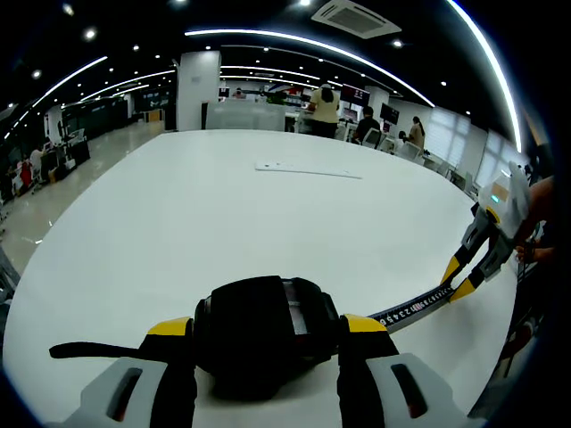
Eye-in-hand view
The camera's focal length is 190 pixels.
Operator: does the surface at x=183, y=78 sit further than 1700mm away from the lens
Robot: yes
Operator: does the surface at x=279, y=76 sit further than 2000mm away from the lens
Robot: yes
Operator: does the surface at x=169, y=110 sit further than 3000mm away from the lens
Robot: yes
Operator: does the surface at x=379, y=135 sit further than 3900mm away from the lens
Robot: no
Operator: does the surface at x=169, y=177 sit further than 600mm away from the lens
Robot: no
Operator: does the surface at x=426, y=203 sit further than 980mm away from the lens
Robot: no
